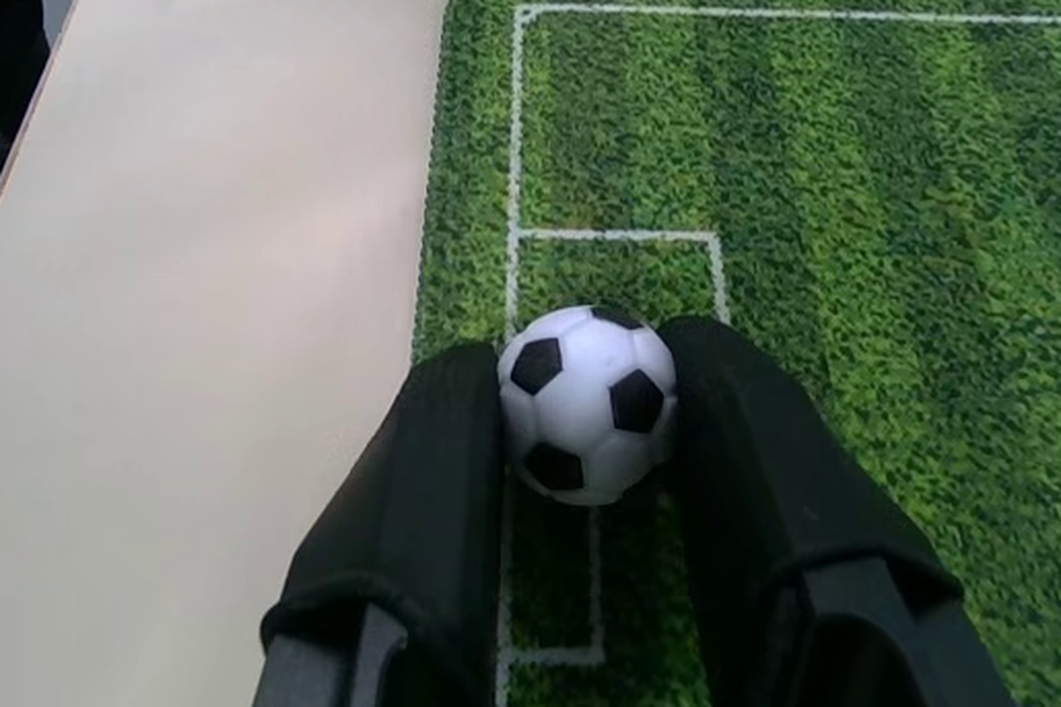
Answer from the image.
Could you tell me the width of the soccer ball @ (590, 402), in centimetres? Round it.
2
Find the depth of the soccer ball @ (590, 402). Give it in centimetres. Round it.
8
